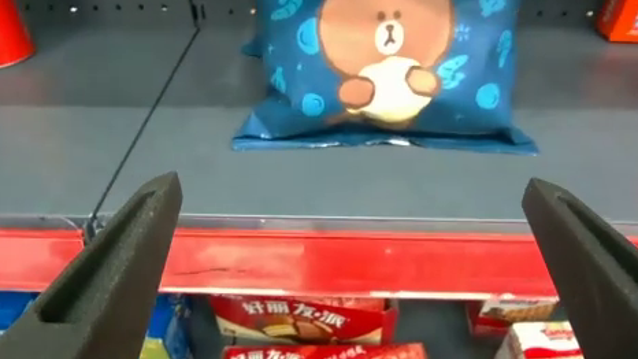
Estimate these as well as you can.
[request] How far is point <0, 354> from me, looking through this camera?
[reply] 2.7 inches, roughly.
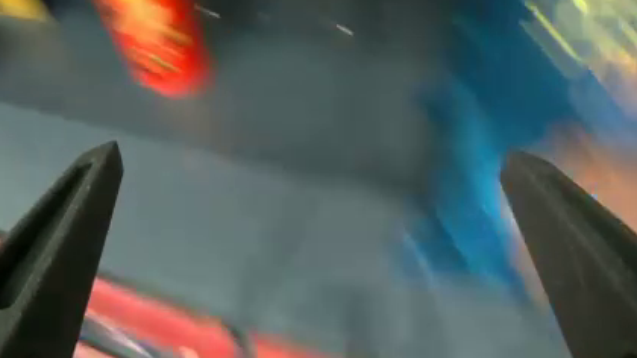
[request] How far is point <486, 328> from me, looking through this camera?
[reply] 12.0 inches, roughly.
